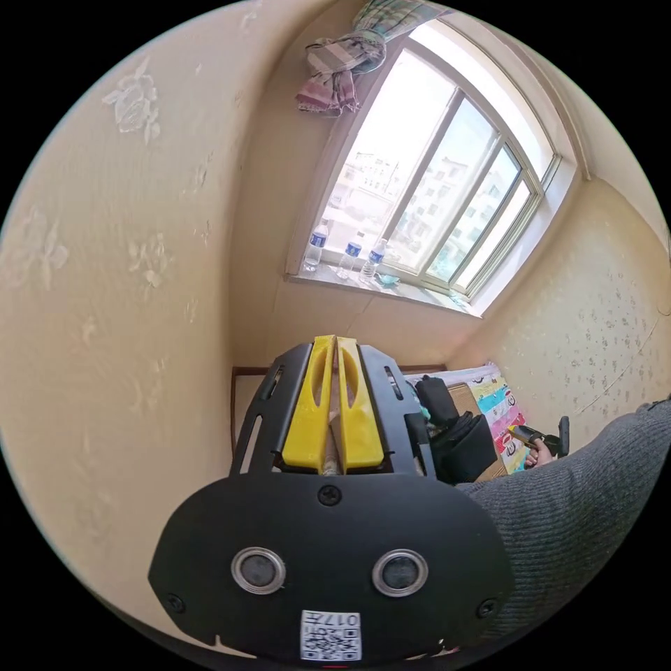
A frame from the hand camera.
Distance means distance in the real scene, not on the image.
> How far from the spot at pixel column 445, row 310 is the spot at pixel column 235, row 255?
4.6 feet
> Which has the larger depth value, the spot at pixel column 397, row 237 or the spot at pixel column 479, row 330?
the spot at pixel column 479, row 330
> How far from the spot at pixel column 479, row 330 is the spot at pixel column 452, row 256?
3.1 feet
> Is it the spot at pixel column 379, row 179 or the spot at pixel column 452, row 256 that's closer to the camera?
the spot at pixel column 379, row 179
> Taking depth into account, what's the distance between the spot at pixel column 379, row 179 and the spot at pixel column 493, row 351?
6.0 feet
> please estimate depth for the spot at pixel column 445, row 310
4.5 feet
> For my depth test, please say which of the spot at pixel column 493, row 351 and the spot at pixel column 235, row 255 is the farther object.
the spot at pixel column 493, row 351
